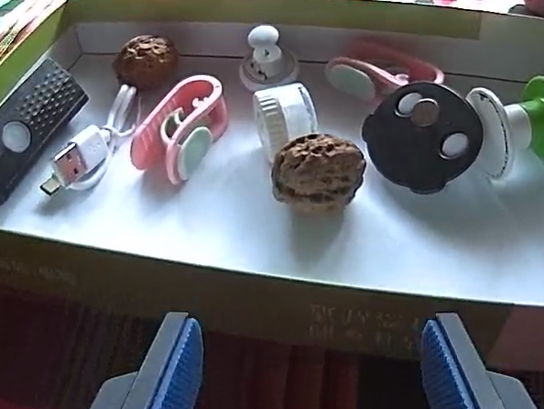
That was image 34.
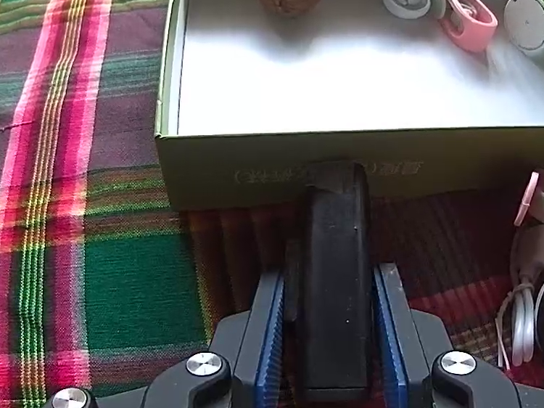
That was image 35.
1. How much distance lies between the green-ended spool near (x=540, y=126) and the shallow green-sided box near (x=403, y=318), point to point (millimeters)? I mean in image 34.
99mm.
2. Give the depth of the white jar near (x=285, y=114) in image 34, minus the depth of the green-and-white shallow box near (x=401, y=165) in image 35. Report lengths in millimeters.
57mm.
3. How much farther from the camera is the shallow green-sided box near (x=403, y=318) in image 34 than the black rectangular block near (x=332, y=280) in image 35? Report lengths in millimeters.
32mm.
